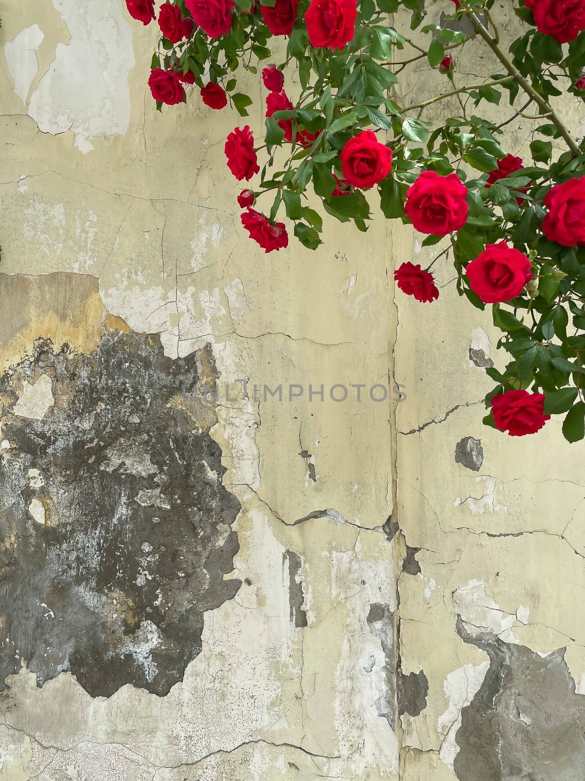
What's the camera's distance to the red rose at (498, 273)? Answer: 0.869 metres
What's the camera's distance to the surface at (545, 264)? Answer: 0.921 metres
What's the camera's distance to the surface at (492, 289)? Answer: 0.878 metres
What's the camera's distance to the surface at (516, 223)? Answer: 0.949 metres
